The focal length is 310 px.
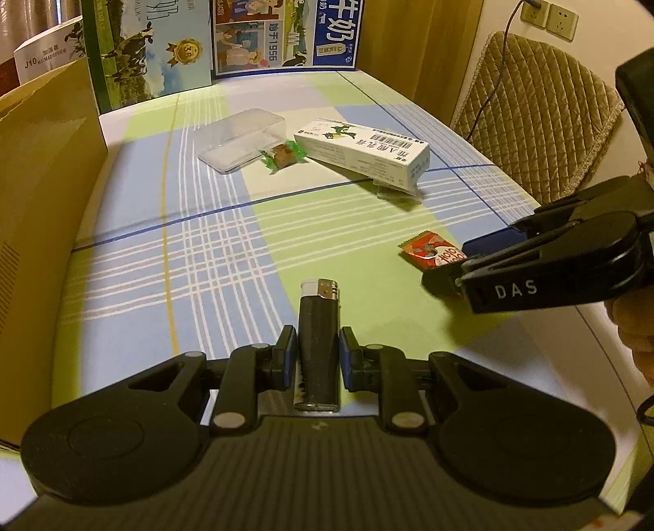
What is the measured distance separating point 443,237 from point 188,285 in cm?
20.2

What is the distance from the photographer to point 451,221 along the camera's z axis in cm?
25.5

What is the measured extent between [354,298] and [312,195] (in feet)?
0.35

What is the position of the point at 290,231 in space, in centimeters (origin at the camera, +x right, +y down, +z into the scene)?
(-2.3, -1.9, 22.9)

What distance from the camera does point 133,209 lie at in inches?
9.14

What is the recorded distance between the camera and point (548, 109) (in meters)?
0.51

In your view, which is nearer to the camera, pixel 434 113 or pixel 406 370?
pixel 406 370

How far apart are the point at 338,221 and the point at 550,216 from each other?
0.524 feet

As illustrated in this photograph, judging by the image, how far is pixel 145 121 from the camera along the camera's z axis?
0.34 meters

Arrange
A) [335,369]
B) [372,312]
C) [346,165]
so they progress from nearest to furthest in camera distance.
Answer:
[335,369], [372,312], [346,165]

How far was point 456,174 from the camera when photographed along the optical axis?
31.2 centimetres

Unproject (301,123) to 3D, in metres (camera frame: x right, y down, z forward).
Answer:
(-0.024, -0.166, 0.350)

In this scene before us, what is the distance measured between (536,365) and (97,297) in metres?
0.32

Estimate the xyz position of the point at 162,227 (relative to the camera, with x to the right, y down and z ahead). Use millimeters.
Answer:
(-127, -24, 221)

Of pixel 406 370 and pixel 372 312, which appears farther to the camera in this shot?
pixel 372 312

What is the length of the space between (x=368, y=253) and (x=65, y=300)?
0.24 meters

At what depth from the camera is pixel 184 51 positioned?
0.37 metres

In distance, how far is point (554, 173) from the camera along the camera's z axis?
0.55m

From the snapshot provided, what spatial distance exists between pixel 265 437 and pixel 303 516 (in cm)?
2.2

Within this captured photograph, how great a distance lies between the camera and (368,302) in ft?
0.64

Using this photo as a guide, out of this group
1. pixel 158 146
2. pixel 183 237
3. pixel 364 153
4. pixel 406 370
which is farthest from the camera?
pixel 158 146

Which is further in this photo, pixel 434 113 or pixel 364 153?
pixel 434 113

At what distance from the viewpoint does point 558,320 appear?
0.19 m
